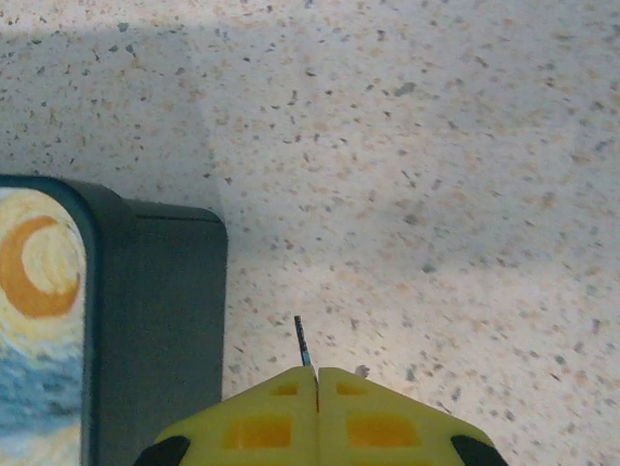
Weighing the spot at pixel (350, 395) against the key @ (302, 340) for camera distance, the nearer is the spot at pixel (350, 395).
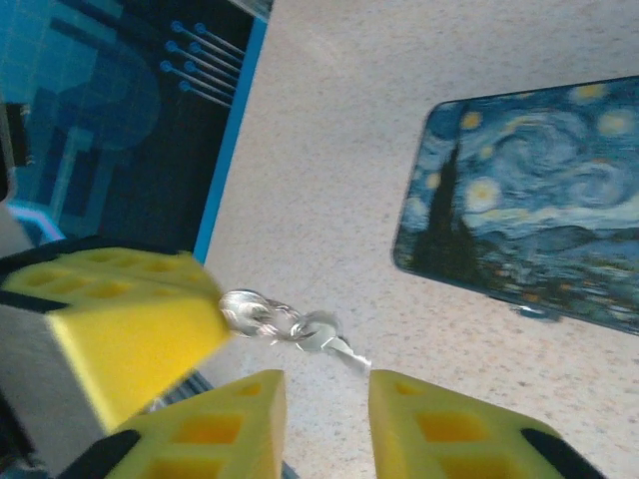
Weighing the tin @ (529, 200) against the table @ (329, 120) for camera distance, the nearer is the tin.
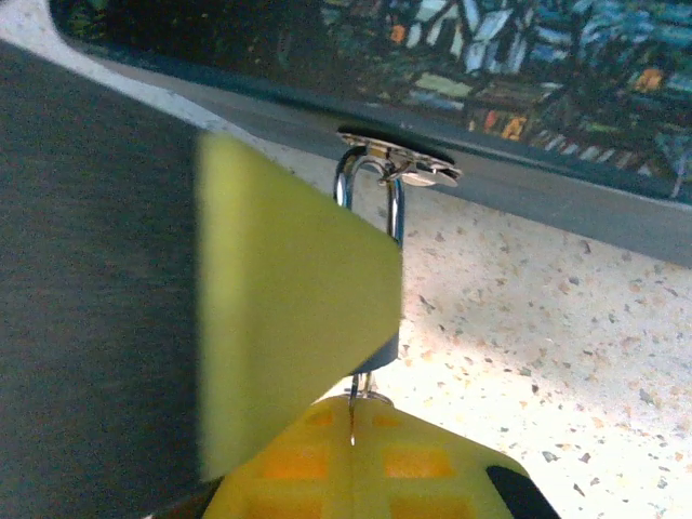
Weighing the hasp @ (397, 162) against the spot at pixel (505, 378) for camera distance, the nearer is the hasp @ (397, 162).
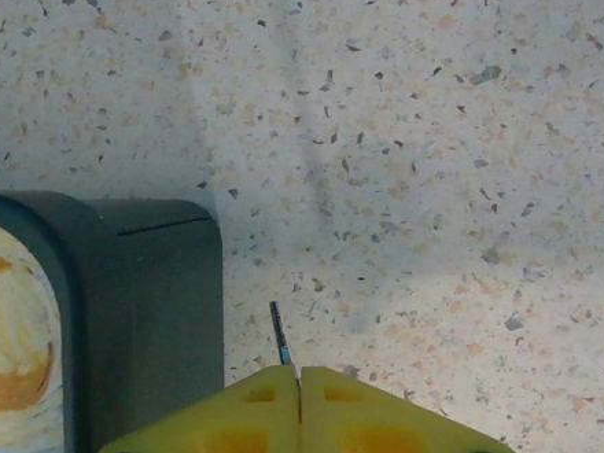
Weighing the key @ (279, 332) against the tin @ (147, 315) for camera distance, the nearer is the tin.
